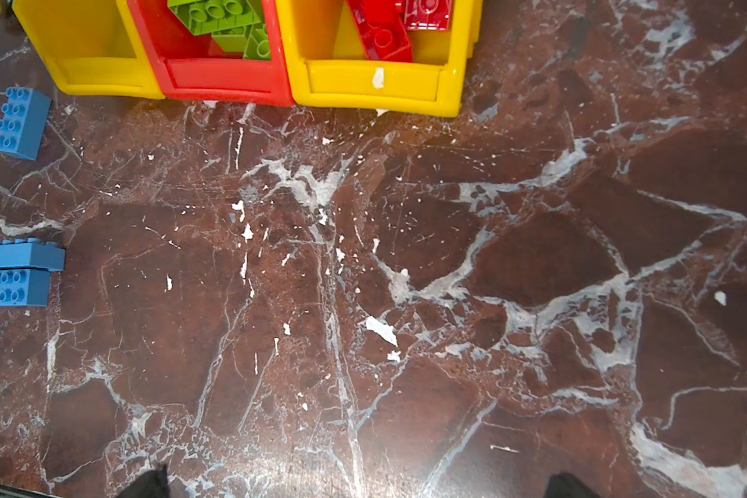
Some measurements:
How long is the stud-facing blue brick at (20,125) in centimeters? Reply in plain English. Lengthwise, the stud-facing blue brick at (20,125) comes in at around 6.5 centimetres.
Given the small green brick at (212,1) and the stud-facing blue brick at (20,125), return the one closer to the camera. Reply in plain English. Of the stud-facing blue brick at (20,125) and the small green brick at (212,1), the one nearer the lens is the small green brick.
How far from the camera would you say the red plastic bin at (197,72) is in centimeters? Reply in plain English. Along the camera's viewing axis, the red plastic bin at (197,72) is 29.7 centimetres out.
